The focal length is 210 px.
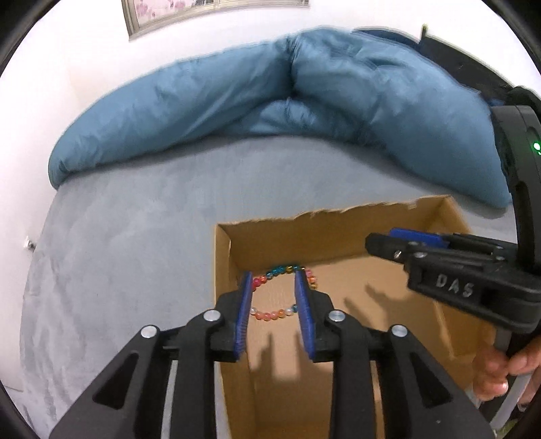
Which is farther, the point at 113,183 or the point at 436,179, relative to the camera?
the point at 113,183

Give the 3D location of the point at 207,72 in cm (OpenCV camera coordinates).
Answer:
(-13.3, -32.7, 33.2)

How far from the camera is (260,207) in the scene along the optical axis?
0.345 meters

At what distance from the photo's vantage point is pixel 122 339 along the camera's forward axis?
206 millimetres

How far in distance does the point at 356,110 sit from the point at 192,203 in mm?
359

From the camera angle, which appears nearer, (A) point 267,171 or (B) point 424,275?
(B) point 424,275

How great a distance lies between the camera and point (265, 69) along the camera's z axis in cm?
35.6

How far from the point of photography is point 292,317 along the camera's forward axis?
0.236 m

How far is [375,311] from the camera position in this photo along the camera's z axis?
23.0 cm

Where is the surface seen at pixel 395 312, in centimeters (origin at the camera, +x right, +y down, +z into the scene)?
(16.7, 11.4, 22.5)

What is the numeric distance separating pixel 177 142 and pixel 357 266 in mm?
462

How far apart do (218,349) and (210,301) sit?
20.5 cm

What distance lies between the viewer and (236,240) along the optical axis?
206 millimetres

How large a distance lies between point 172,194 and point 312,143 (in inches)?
13.17

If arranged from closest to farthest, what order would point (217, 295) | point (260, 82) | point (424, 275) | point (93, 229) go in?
point (424, 275) < point (217, 295) < point (93, 229) < point (260, 82)

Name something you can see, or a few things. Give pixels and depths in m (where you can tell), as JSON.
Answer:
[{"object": "cardboard box", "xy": [338, 233], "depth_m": 0.223}, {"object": "beaded bracelet", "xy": [281, 292]}]

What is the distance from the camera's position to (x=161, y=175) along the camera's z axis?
0.413m

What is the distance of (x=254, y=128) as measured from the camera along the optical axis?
458mm
